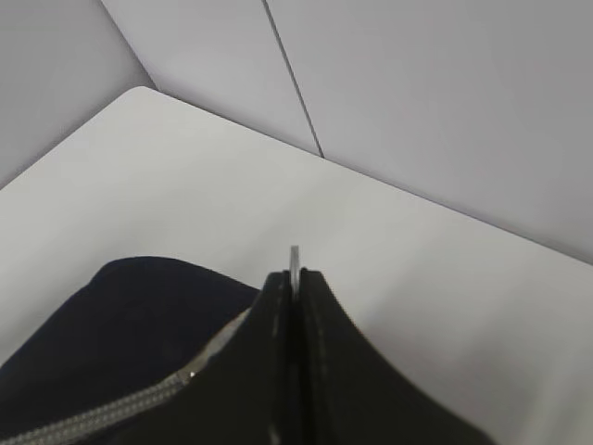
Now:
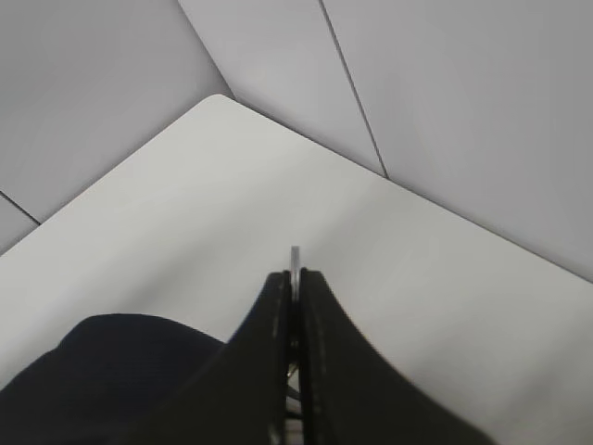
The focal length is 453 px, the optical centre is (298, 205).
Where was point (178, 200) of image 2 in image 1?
[109, 194]
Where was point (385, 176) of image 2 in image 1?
[321, 155]
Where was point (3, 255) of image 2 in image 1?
out of view
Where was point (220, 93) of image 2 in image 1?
[142, 85]
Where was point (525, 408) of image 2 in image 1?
[465, 343]
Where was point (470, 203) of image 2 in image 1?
[402, 173]
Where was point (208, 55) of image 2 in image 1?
[127, 46]
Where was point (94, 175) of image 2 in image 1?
[6, 176]
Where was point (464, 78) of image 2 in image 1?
[398, 53]
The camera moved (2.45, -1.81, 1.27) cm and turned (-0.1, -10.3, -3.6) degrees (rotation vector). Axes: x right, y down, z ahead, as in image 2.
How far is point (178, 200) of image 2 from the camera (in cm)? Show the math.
Same point in image 1: (109, 194)
Lens distortion: small
Without the rotation = (109, 194) rotated by (0.1, 10.3, 3.6) degrees = (200, 185)
Disparity in x = 200 − 178 = 22 px
Pixels from centre = 200 − 298 = -98 px
Depth = (focal length × move right − pixels from centre × move ahead) ÷ disparity = (453 × 2.45 − (-98) × 1.27) ÷ 22 = (1109.85 − (-124.46)) ÷ 22 = 1234.31 ÷ 22 = 56.1 cm
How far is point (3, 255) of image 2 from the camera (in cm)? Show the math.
Same point in image 1: out of view, so can't triangulate
Estimated depth ≈ 65.4 cm
